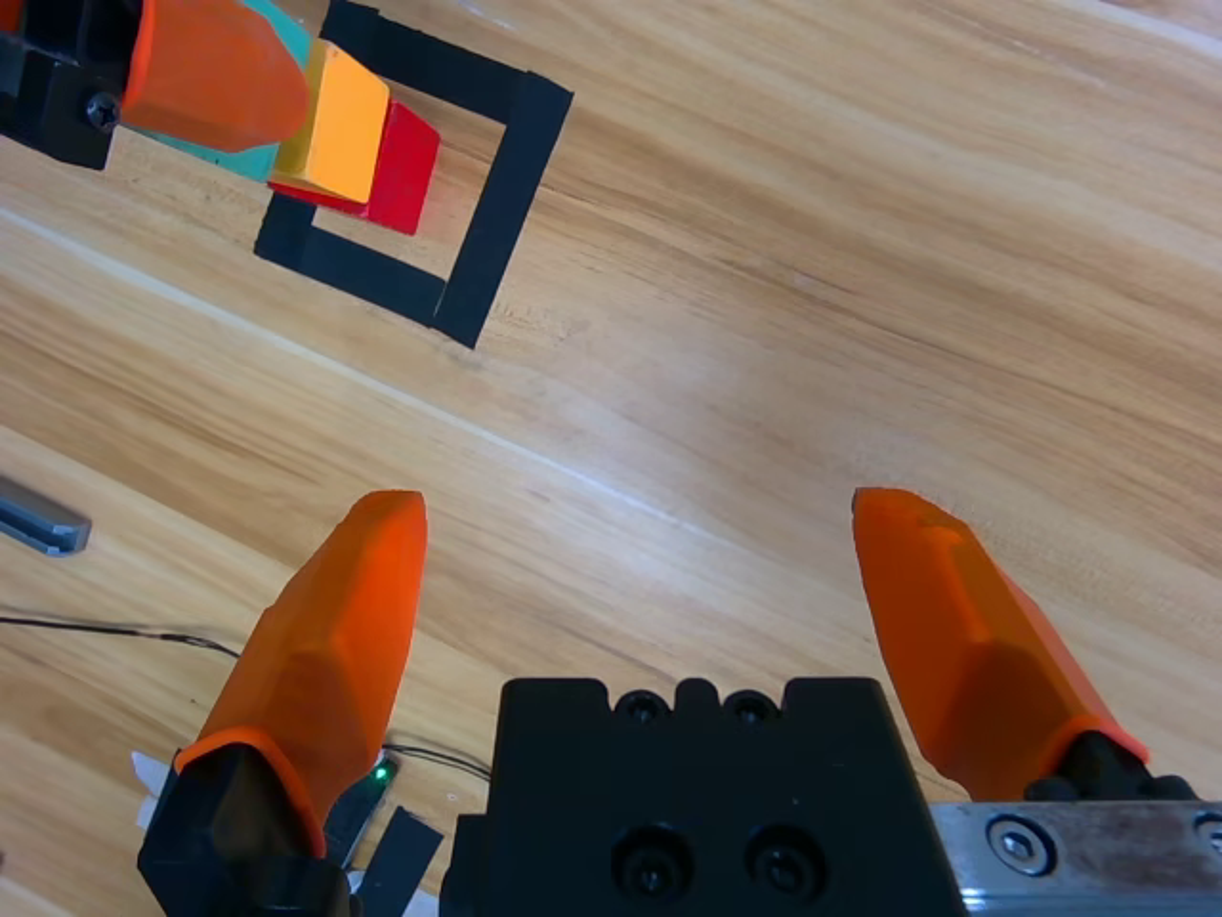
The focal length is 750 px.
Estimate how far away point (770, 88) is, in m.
0.264
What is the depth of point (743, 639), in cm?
29.6
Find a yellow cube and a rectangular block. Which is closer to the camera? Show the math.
Yellow cube: at (329, 157), depth: about 22.1 cm
Rectangular block: at (409, 148), depth: about 26.5 cm
Depths: 22.1 < 26.5
Closer to the camera: yellow cube
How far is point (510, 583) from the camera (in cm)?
30.9
